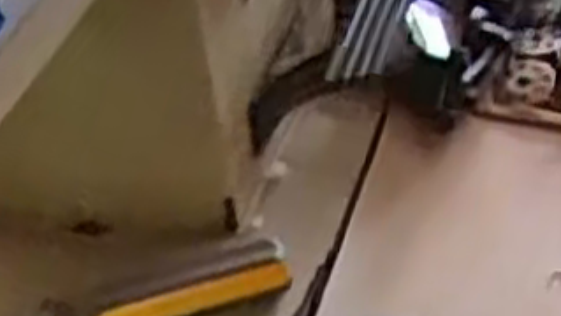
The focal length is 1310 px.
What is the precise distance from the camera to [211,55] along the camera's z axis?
0.443 m

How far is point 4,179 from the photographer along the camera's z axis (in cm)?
47.7

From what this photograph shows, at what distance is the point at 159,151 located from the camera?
18.39 inches

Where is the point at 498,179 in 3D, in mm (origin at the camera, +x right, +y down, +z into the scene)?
(84, 9, 501)

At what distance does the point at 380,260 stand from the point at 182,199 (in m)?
0.075

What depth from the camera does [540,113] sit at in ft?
1.731

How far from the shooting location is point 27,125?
1.521ft

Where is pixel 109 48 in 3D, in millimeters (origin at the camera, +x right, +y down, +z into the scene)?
(-55, -36, 437)

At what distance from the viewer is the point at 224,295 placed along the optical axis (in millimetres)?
452

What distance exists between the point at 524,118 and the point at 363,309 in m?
0.123

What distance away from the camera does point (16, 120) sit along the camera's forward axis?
18.22 inches

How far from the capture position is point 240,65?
1.514ft

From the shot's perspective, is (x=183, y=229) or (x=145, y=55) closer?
(x=145, y=55)

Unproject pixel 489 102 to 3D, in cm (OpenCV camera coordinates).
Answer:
(8.5, -2.3, 52.7)

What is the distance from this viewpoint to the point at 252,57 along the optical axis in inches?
18.46

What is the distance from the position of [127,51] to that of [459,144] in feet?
0.480

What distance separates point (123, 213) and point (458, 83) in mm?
142

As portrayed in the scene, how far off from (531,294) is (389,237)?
0.185 ft

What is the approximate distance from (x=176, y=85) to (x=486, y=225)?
4.98 inches
